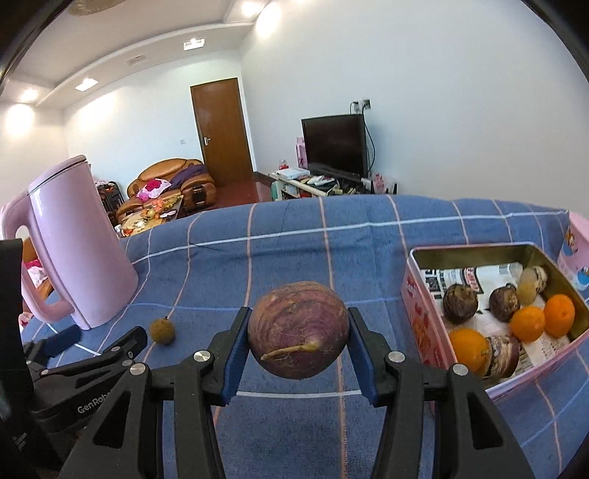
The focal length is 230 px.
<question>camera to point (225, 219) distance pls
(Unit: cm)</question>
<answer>Point (225, 219) sits about 28.6 centimetres away.</answer>
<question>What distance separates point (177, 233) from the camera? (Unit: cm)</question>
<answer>About 29.3 centimetres.</answer>
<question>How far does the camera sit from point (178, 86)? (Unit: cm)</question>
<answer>I'd estimate 277.0 centimetres.</answer>
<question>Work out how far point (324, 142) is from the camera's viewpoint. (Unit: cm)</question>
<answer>165.1 centimetres from the camera.</answer>
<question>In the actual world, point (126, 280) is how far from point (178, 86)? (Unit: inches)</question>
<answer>Close to 169.9 inches.</answer>
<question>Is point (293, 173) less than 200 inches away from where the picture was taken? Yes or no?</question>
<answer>yes</answer>
